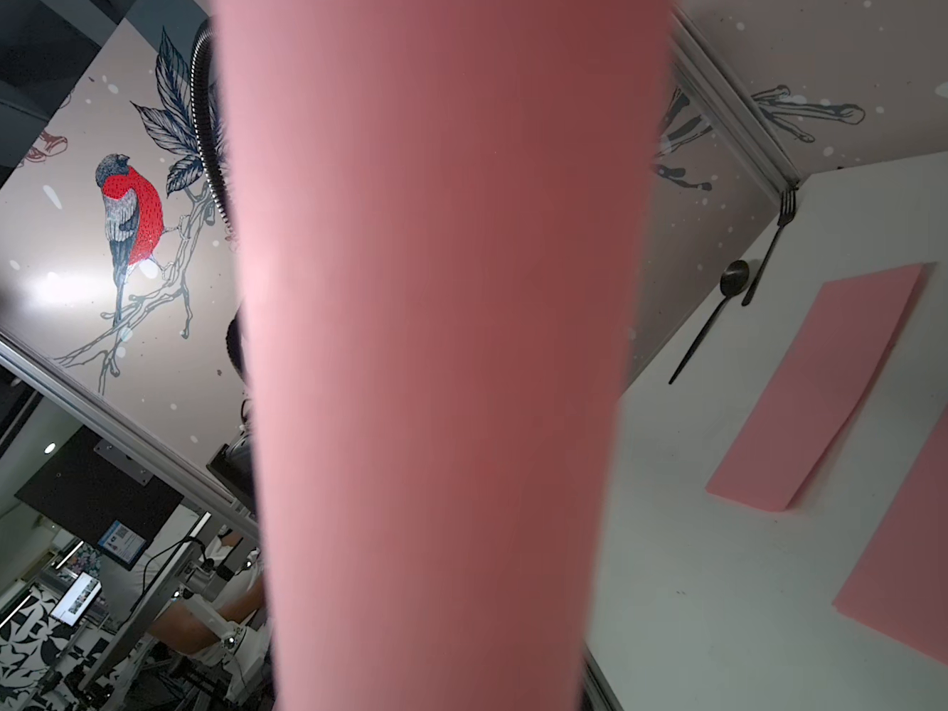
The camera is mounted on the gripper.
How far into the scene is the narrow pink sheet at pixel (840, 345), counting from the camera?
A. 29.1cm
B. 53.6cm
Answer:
B
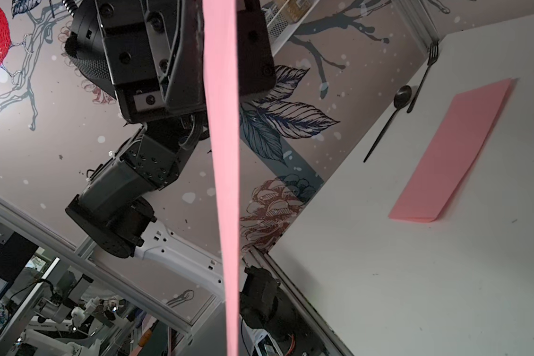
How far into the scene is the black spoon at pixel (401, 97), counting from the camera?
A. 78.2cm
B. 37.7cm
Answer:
A
